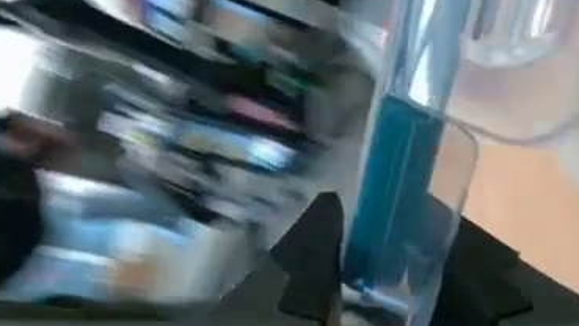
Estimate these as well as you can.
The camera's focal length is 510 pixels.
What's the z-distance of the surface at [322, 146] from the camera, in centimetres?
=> 263.7
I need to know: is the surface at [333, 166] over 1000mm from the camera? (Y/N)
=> Y.
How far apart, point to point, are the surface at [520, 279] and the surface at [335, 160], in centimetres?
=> 244.2
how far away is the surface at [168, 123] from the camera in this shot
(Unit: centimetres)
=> 253.0
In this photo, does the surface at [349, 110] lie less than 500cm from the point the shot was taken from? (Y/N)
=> Y.
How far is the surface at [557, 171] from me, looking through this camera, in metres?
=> 0.332
